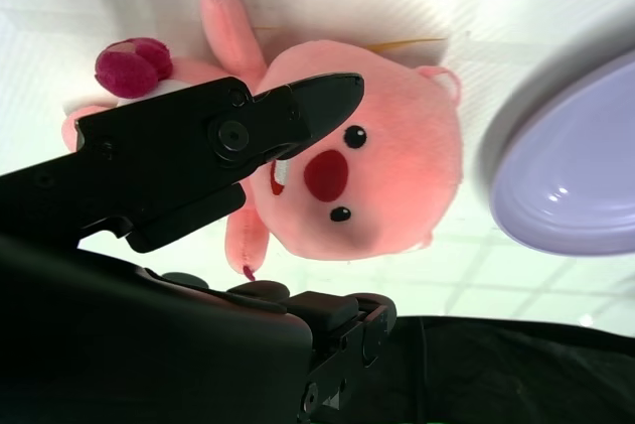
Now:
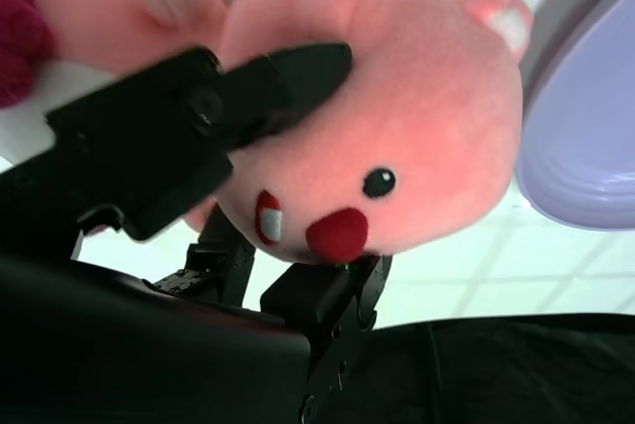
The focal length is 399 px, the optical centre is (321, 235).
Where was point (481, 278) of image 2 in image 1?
[465, 283]
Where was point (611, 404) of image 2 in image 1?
[578, 411]
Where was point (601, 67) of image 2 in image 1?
[556, 137]
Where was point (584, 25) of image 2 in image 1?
[540, 111]
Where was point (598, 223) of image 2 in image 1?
[558, 248]
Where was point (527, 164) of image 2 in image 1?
[502, 199]
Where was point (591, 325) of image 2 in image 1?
[570, 339]
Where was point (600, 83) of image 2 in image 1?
[556, 147]
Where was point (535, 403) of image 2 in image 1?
[510, 403]
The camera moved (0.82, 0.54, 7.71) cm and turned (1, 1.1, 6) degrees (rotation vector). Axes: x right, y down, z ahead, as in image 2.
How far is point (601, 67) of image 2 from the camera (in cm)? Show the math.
Same point in image 1: (556, 137)
Lens distortion: small
With the camera's turn undone = (556, 137) rotated by (-1, -1.1, -6) degrees = (534, 122)
Disparity in x = 534 − 601 = -67 px
Pixels from centre = 534 − 321 = 213 px
Depth = (focal length × move right − pixels from centre × move ahead) ÷ disparity = (399 × 0.82 − 213 × 7.71) ÷ (-67) = (327.18 − 1642.23) ÷ (-67) = -1315.05 ÷ (-67) = 19.6 cm
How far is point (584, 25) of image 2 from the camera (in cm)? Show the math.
Same point in image 1: (540, 111)
Lens distortion: small
With the camera's turn undone = (540, 111) rotated by (-1, -1.1, -6) degrees = (515, 98)
Disparity in y = 98 − 25 = 73 px
Pixels from centre = 98 − 235 = -137 px
Depth = (focal length × move down − pixels from centre × move ahead) ÷ disparity = (399 × 0.54 − (-137) × 7.71) ÷ 73 = (215.46 − (-1056.27)) ÷ 73 = 1271.73 ÷ 73 = 17.4 cm
